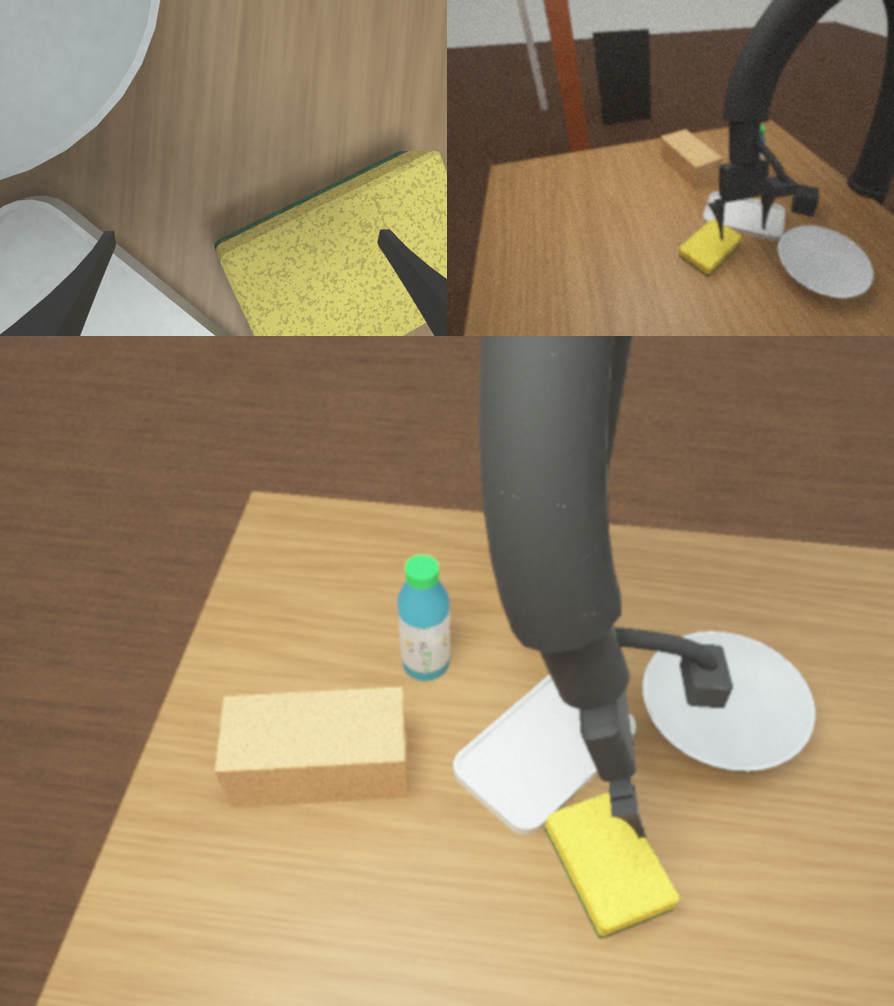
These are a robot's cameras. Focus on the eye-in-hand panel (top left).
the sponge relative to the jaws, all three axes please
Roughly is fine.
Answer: 4 cm to the right, 2 cm down and 1 cm forward, gripper frame.
